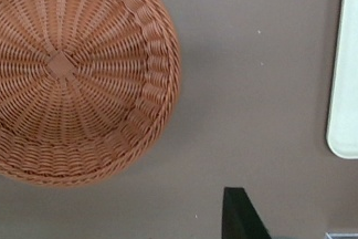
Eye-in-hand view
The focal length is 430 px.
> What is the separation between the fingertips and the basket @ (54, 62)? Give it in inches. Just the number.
15.4
